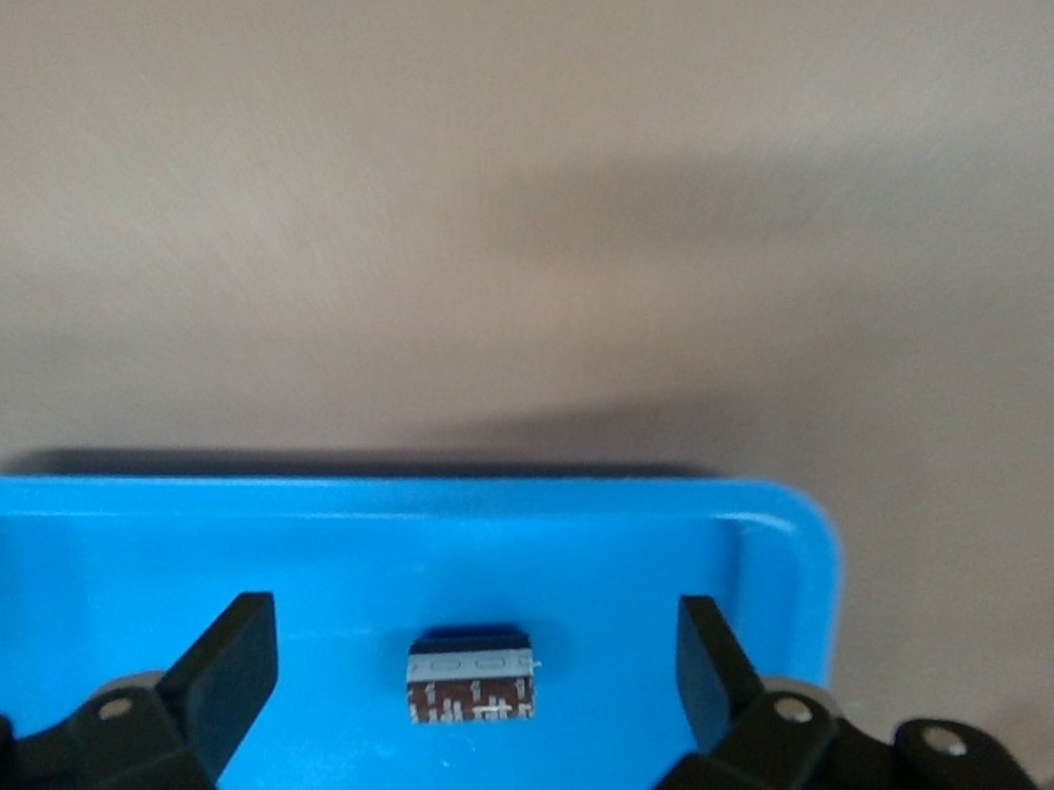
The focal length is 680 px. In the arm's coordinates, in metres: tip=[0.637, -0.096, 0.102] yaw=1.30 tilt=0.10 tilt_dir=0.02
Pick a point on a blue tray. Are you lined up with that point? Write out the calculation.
Blue tray: pixel (85, 579)
Going straight down, the gripper lands at: (482, 524)
Error right in the image ~ -0.154 m
Error up in the image ~ -0.030 m
Image right, in the arm's axes = (cos(yaw), sin(yaw)) = (cos(1.30), sin(1.30)) = (0.267, 0.964)
Image up, in the arm's axes = (-sin(yaw), cos(yaw)) = (-0.964, 0.267)
Move = error right * image right + error up * image up = -0.154 * (0.267, 0.964) + (-0.030) * (-0.964, 0.267) = (-0.012, -0.156) m
Target = tip + move = (0.637, -0.096) + (-0.012, -0.156) = (0.625, -0.252) m
Distance to move = sqrt((-0.012)**2 + (-0.156)**2) = 0.156 m
Lined up (within 0.02 m)? 0.156 >= 0.02, so no
